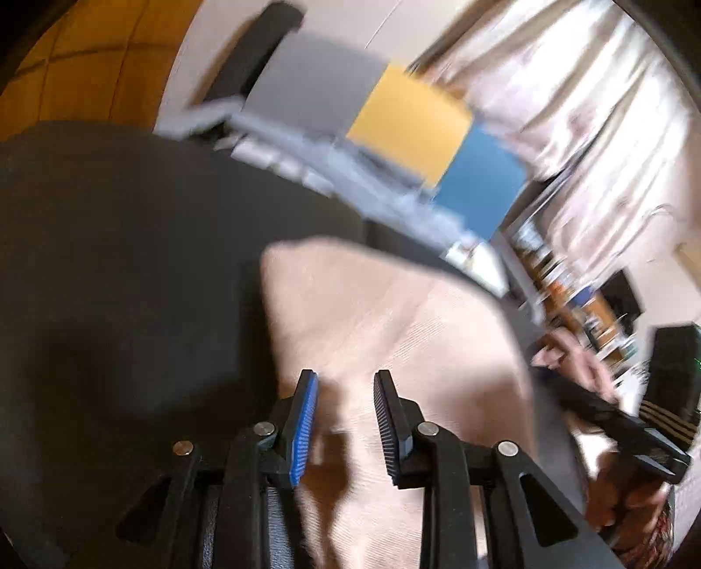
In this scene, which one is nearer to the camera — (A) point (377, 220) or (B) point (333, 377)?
(B) point (333, 377)

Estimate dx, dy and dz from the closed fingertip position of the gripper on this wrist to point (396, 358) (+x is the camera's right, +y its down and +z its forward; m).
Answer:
(0.033, -0.001, 0.036)

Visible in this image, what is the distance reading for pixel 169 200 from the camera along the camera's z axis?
0.24m

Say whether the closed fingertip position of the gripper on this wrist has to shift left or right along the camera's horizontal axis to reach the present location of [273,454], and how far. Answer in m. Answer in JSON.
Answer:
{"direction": "left", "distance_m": 0.020}

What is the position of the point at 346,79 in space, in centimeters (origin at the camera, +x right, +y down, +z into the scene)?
(0.8, -76.2, 67.7)

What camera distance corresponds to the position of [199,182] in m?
0.28

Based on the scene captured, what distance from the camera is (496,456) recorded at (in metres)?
0.06

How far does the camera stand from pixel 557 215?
3.439 feet

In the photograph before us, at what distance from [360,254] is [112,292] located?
203 mm

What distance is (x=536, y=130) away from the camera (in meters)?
0.80

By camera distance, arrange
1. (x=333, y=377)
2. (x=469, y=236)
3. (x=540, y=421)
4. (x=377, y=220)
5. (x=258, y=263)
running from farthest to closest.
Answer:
(x=469, y=236), (x=377, y=220), (x=540, y=421), (x=258, y=263), (x=333, y=377)

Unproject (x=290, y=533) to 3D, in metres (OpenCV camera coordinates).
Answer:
(-0.030, 0.126, 0.108)

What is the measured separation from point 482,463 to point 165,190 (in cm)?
35.6

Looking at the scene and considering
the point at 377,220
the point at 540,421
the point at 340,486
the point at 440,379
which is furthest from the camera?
the point at 377,220

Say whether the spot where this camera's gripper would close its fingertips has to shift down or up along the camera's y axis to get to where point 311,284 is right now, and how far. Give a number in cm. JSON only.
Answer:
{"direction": "up", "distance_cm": 5.0}

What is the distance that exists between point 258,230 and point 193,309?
130mm

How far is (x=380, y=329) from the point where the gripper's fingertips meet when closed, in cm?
5.4

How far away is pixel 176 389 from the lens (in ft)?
0.45

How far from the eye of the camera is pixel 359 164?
2.387 ft

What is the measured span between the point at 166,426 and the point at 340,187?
683 mm

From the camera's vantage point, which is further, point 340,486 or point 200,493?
point 340,486

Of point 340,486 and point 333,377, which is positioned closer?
point 340,486

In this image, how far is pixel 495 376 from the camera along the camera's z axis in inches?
7.07

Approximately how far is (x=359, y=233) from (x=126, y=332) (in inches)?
12.62

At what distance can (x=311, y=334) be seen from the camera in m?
0.16

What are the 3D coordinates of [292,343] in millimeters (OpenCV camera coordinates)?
(-31, 22, 155)

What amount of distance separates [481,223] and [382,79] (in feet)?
2.28
